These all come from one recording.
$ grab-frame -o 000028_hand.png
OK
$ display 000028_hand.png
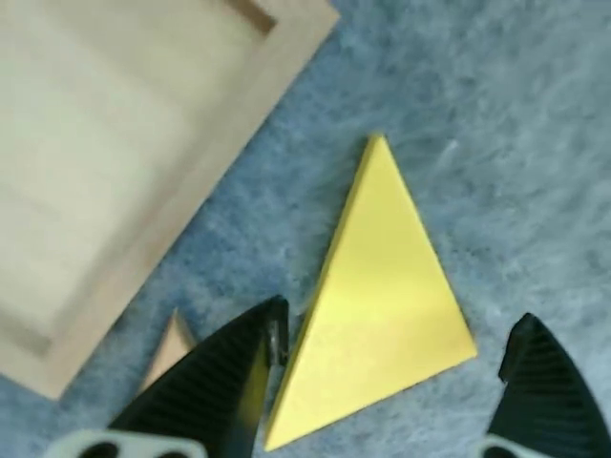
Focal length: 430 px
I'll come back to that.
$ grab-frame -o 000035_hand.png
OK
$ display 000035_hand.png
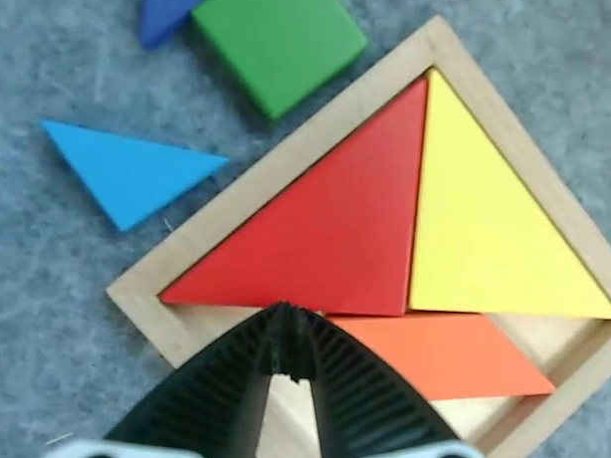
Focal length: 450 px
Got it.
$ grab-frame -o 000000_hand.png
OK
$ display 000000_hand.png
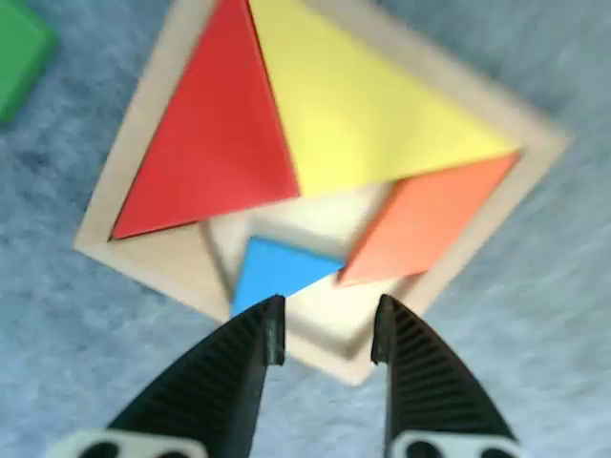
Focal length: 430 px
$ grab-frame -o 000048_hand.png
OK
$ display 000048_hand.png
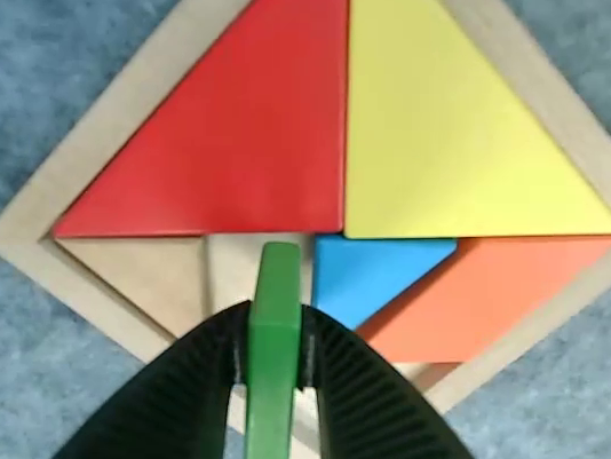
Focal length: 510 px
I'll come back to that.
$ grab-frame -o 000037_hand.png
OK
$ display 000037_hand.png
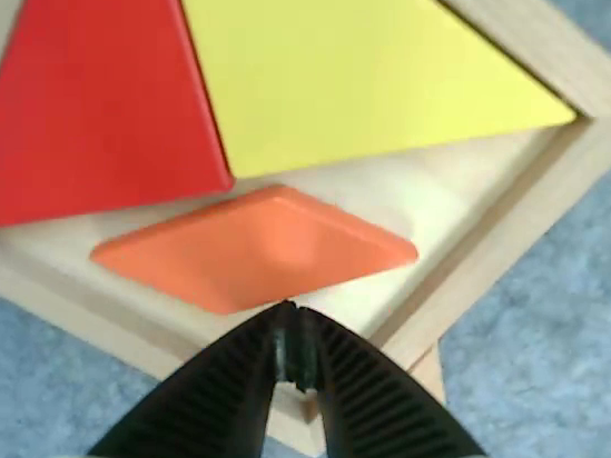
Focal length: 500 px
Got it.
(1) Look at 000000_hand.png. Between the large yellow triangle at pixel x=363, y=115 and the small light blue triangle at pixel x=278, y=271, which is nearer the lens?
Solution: The large yellow triangle
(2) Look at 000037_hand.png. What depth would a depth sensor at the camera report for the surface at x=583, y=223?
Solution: 11.5 cm
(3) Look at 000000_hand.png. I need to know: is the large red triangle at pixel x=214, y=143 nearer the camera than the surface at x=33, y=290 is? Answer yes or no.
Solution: Yes
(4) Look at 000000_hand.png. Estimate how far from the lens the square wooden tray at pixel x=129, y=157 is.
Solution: 14.0 cm
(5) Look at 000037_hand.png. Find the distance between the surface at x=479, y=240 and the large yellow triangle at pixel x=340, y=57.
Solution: 5.0 cm
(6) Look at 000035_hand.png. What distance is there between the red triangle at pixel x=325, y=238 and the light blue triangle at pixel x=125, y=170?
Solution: 5.6 cm
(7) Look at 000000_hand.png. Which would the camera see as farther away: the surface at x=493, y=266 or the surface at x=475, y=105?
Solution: The surface at x=493, y=266
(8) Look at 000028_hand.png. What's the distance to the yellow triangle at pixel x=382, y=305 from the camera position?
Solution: 12.1 cm
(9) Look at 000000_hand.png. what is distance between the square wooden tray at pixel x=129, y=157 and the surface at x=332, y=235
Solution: 7.2 cm
